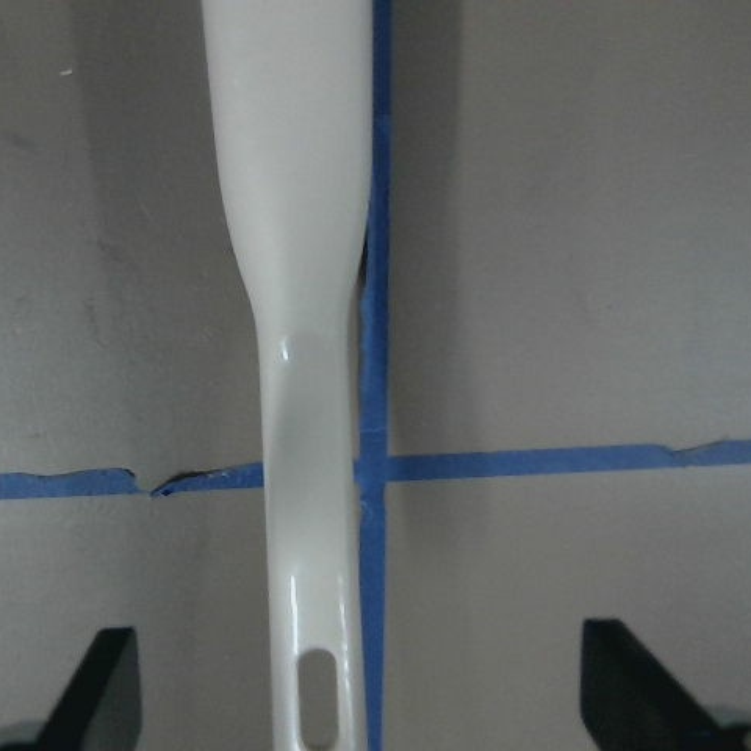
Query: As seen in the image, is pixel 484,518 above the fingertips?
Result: Yes
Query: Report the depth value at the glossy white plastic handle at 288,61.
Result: 16.6 cm
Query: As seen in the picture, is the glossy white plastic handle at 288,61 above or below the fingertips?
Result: Above
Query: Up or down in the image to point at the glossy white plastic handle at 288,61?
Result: Up
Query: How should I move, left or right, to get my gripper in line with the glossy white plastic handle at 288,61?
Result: Left
